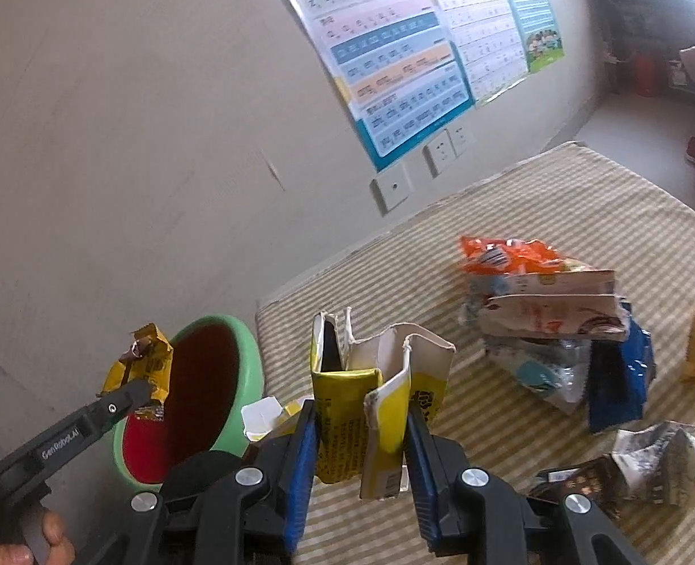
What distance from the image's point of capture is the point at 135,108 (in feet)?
1.341

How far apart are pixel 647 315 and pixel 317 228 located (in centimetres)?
57.8

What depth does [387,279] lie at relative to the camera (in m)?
0.384

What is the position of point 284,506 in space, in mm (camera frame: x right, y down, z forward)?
(-15, 49, 64)

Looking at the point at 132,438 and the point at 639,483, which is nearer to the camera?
the point at 639,483

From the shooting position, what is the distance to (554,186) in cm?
37.6

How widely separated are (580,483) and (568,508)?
0.445 feet

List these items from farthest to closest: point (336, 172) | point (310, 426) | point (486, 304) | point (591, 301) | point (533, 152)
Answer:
point (533, 152), point (336, 172), point (486, 304), point (591, 301), point (310, 426)

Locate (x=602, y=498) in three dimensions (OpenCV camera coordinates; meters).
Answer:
(0.145, 0.116, 0.127)

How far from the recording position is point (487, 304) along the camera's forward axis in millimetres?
254

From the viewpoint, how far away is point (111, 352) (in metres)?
0.501

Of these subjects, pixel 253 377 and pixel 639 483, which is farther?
pixel 253 377

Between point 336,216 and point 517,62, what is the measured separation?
0.855 meters

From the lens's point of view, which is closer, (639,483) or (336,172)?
(639,483)

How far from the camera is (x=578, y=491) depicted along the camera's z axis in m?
0.136

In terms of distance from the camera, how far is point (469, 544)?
55mm

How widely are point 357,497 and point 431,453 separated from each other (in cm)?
18.9

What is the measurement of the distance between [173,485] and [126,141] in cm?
47.1

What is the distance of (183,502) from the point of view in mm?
64

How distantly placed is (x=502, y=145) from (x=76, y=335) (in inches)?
46.27

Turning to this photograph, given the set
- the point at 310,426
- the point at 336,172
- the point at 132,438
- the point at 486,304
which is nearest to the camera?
the point at 310,426

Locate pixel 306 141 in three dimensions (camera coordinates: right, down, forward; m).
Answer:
(-0.077, -0.261, 0.605)

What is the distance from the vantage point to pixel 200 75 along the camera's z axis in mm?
449
